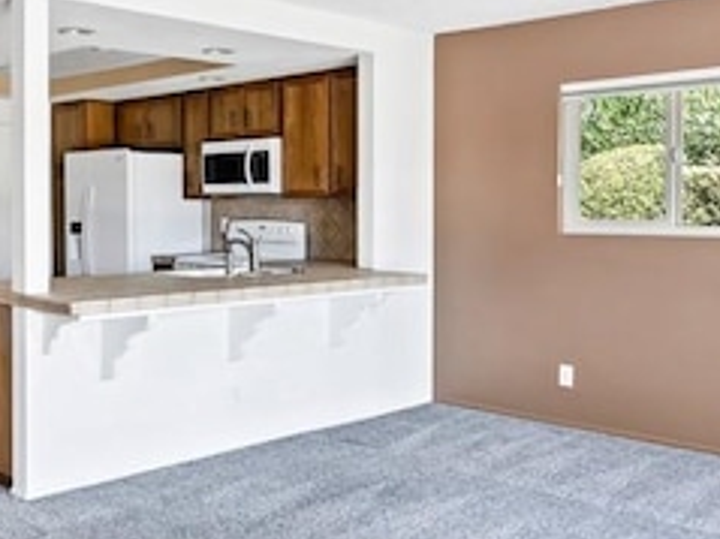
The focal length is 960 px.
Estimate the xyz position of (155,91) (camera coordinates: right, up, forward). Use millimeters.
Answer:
(-1583, 1368, 7224)

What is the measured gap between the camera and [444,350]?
6.27m

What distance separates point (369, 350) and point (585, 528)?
2096 mm

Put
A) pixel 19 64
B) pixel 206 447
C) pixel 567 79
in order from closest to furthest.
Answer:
pixel 19 64 < pixel 206 447 < pixel 567 79

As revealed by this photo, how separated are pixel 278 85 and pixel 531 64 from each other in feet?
5.49

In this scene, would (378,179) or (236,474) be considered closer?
(236,474)

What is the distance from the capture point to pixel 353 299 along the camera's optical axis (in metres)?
5.63

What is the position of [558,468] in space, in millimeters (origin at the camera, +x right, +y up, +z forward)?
(926, -960, 4865)

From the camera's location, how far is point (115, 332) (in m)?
4.34

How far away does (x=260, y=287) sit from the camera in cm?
478

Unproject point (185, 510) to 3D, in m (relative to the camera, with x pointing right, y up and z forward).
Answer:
(-0.74, -1.01, 3.94)

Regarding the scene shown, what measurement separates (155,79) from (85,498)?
370cm

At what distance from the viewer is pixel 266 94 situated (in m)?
6.59

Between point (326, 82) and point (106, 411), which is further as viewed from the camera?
point (326, 82)

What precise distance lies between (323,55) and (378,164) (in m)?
0.75

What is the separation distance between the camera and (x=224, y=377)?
4.94 metres

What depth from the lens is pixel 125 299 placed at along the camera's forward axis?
161 inches

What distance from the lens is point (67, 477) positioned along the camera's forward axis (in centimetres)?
415

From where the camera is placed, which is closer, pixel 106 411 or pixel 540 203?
pixel 106 411

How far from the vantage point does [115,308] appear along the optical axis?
405 centimetres

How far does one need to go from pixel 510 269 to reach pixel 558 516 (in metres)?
2.09

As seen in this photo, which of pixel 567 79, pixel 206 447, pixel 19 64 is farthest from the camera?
pixel 567 79

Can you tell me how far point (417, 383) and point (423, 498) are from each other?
194cm
